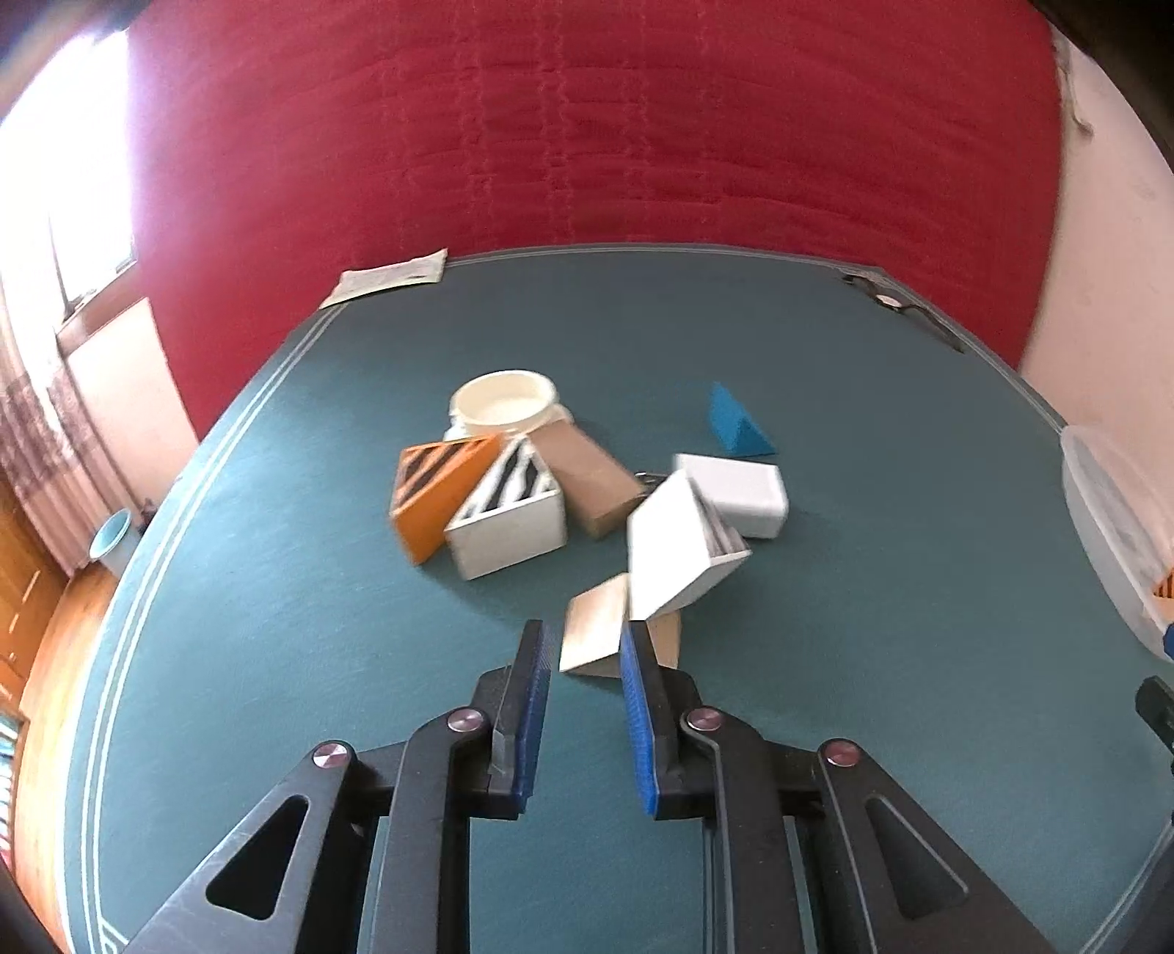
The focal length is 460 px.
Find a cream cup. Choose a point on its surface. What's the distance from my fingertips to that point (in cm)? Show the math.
Where the fingertips would meet: at (589, 635), depth ~ 13.1 cm
Cream cup: at (507, 401), depth ~ 22.1 cm
Ahead = object depth - fingertip depth = 22.1 - 13.1 = 9.0 cm
Right of the fingertips ~ -4.1 cm
Down from the fingertips ~ -9.3 cm
Distance = sqrt(ahead**2 + right**2 + down**2) = sqrt(9.0**2 + (-4.1)**2 + (-9.3)**2) = 13.6 cm
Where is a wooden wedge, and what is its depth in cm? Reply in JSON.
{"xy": [595, 632], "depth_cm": 14.3}
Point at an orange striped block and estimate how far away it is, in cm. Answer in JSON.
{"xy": [434, 489], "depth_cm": 16.4}
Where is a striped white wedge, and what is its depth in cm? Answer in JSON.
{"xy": [511, 518], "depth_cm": 15.8}
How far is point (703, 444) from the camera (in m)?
0.225
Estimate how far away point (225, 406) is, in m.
0.604
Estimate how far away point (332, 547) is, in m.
0.184
